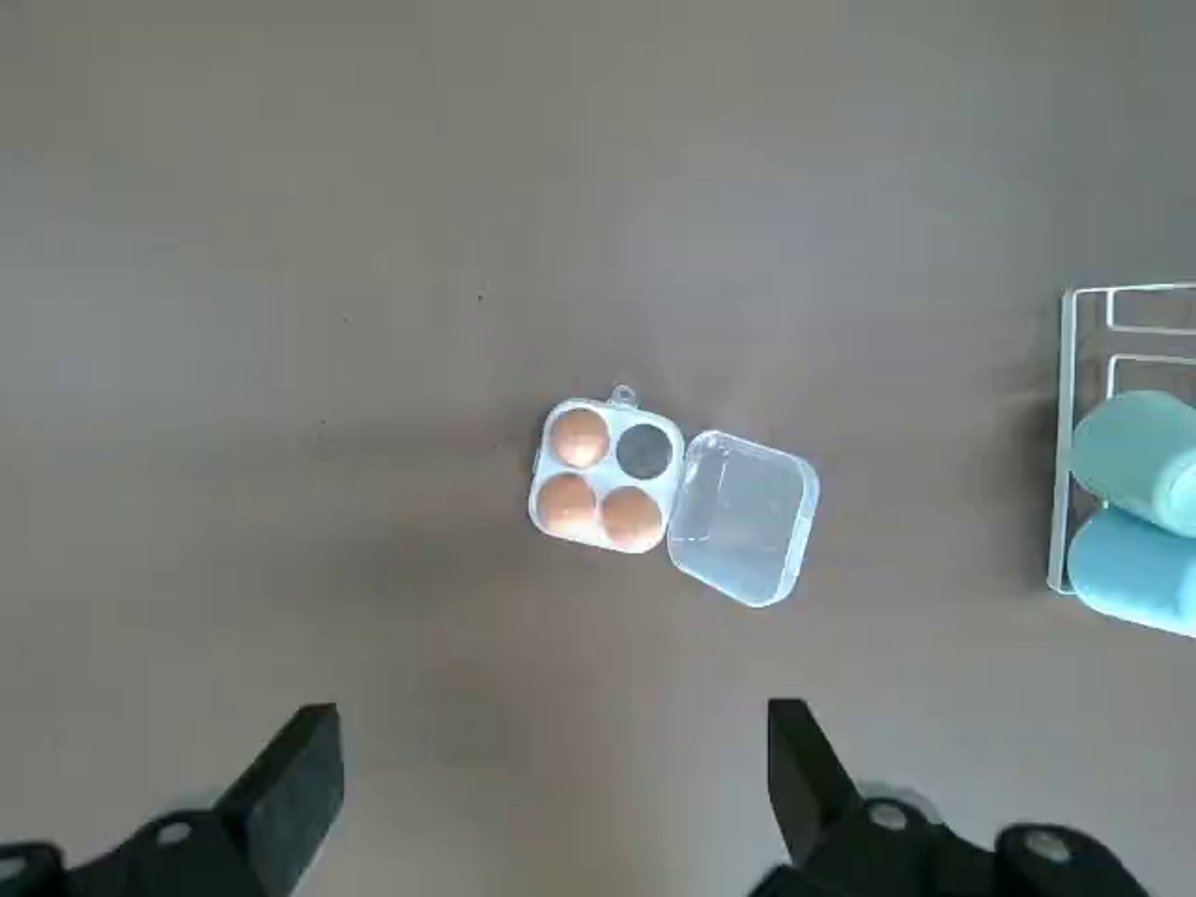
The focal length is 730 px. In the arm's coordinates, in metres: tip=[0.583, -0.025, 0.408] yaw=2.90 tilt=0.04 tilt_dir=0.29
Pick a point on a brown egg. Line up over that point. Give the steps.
Brown egg: pixel (580, 438)
Where the gripper would land: (609, 457)
Error right in the image ≈ -0.020 m
Error up in the image ≈ 0.016 m
Image right, in the arm's axes = (cos(yaw), sin(yaw)) = (cos(2.90), sin(2.90)) = (-0.971, 0.239)
Image up, in the arm's axes = (-sin(yaw), cos(yaw)) = (-0.239, -0.971)
Move = error right · image right + error up · image up = -0.020 · (-0.971, 0.239) + 0.016 · (-0.239, -0.971) = (0.016, -0.020) m
Target = tip + move = (0.583, -0.025) + (0.016, -0.020) = (0.599, -0.045) m
Length of the move = √(0.016² + (-0.020)²) = 0.026 m
Lined up to begin with (within 0.02 m)? 0.026 ≥ 0.02, so no
